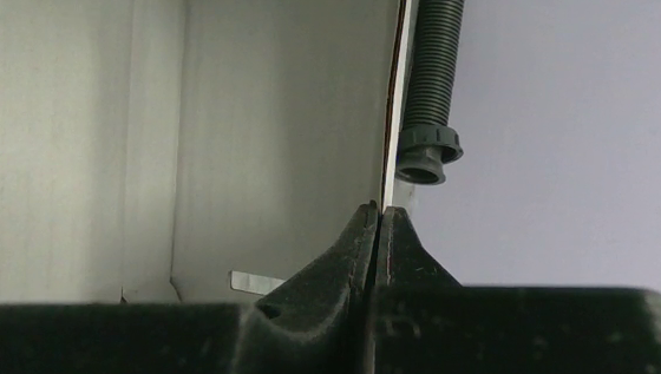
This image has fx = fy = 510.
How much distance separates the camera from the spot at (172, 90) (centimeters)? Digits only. 17.3
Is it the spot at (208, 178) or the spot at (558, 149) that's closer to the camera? spot at (208, 178)
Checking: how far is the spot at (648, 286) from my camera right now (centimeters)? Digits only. 58.1
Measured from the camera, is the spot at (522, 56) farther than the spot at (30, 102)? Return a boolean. true
